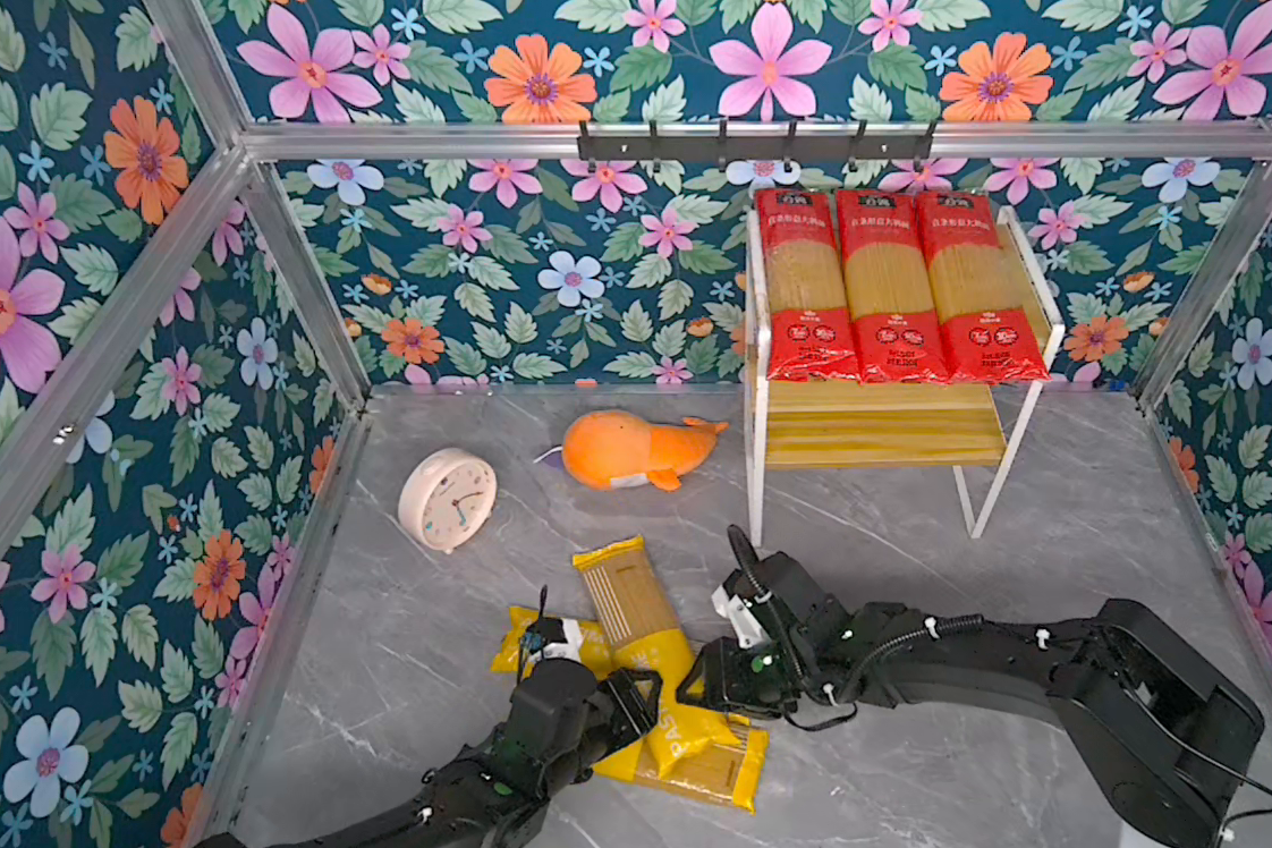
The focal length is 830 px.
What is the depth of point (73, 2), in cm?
73.6
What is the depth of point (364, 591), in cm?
102.6
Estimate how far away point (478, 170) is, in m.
0.997
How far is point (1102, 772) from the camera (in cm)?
51.0
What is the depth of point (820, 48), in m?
0.883
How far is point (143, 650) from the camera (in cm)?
83.7
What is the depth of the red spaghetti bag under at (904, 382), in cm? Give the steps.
Real size ≈ 8.1 cm
Edges: (861, 382), (948, 383)
Apparent size = √((948 − 861)² + (383 − 382)²) = 87 px
Distance from the camera = focal length × real size ÷ apparent size = 830 × 8.1 ÷ 87 = 77.3 cm
